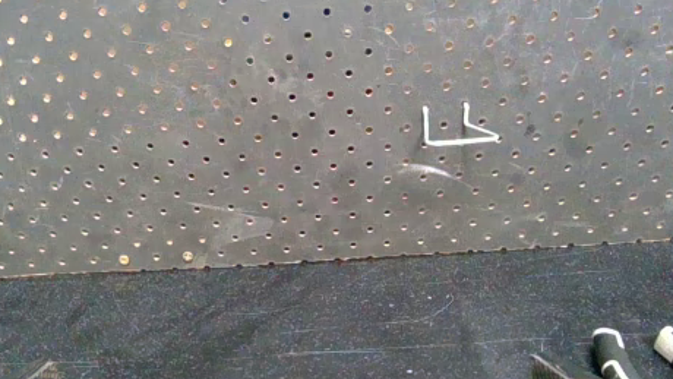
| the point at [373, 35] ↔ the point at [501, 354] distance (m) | 0.21 |
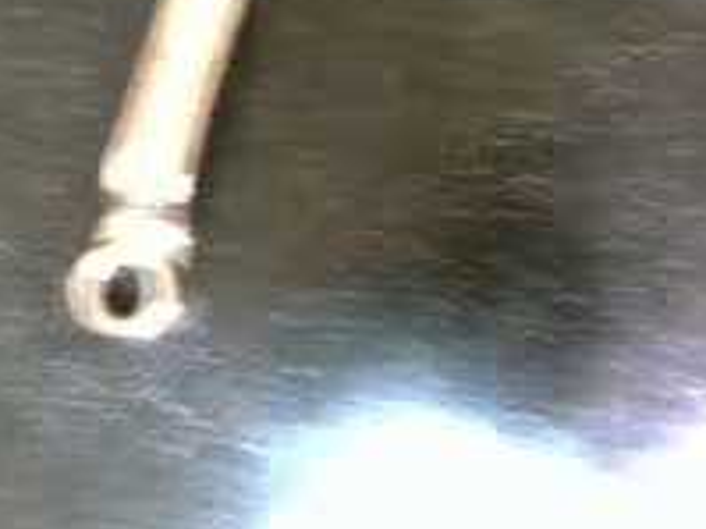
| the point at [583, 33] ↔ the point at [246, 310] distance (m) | 0.08 |
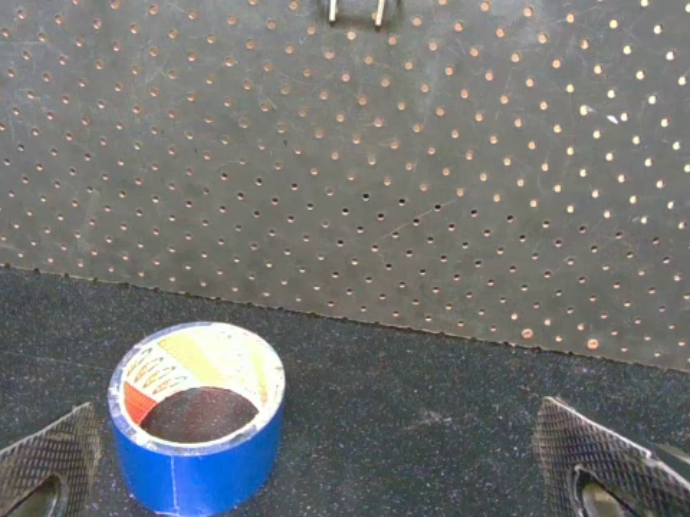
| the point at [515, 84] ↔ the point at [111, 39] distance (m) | 0.26 |
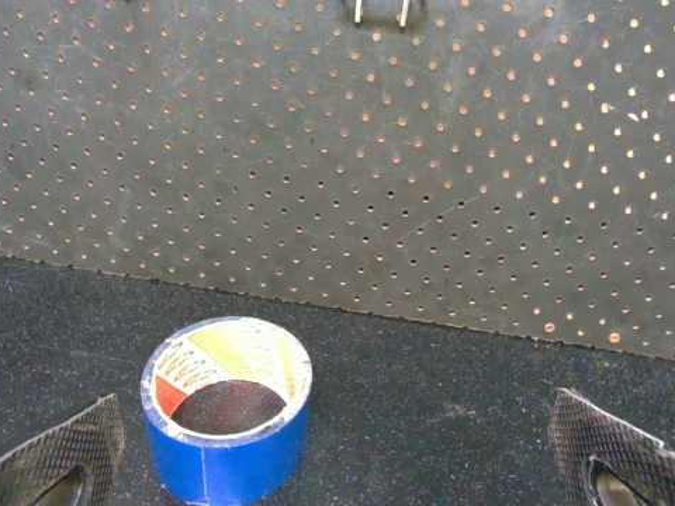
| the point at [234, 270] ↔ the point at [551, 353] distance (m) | 0.26 |
